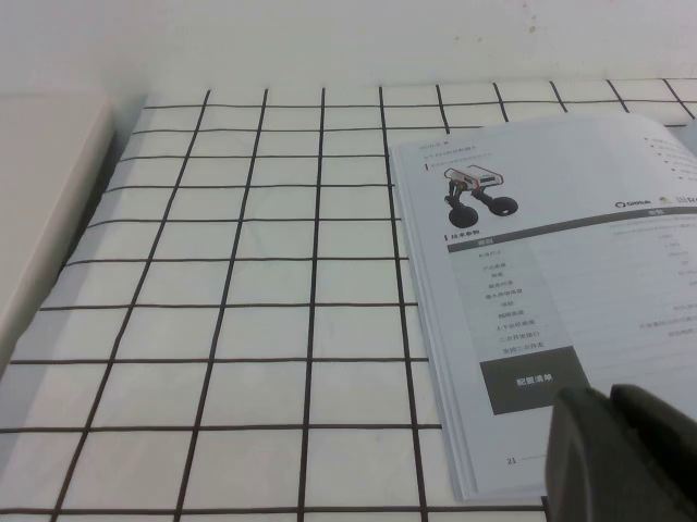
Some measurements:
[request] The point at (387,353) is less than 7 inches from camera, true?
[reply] No
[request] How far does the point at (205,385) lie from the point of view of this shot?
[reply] 12.3 inches
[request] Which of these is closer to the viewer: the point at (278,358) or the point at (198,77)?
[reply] The point at (278,358)
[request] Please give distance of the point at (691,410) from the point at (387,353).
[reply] 5.4 inches
